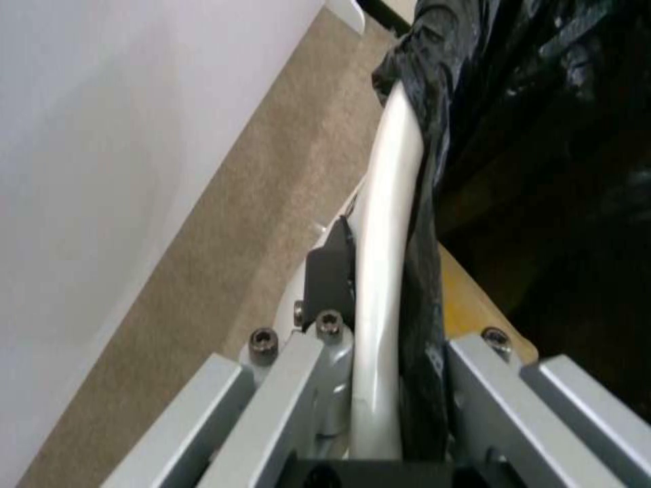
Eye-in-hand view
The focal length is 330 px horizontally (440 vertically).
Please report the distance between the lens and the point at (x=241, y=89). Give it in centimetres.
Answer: 57 centimetres
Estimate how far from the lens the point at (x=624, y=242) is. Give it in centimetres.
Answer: 18 centimetres
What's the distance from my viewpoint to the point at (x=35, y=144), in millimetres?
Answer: 205 millimetres
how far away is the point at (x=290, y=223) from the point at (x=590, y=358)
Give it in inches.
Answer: 21 inches
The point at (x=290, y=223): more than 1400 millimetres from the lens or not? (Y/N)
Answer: N
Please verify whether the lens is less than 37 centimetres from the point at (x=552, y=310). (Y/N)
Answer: Y
